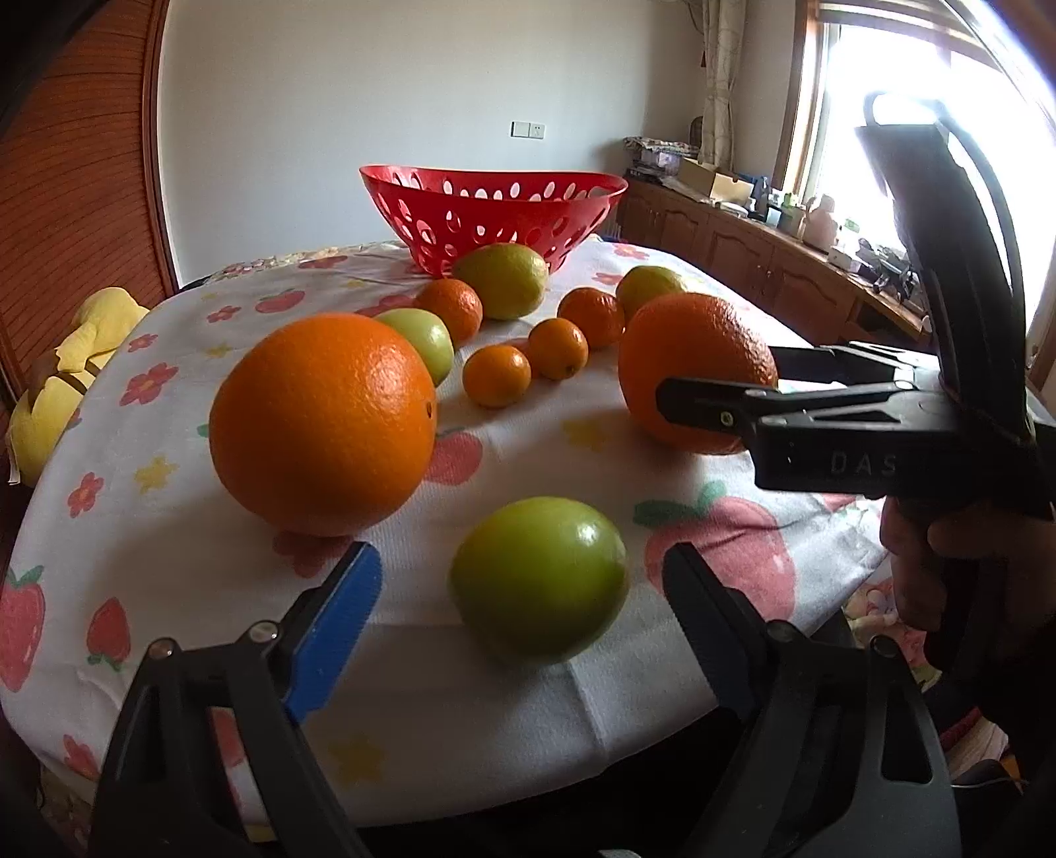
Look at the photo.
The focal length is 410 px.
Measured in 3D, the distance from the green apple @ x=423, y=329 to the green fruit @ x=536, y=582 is 6 in.
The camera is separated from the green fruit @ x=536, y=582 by 4 in.
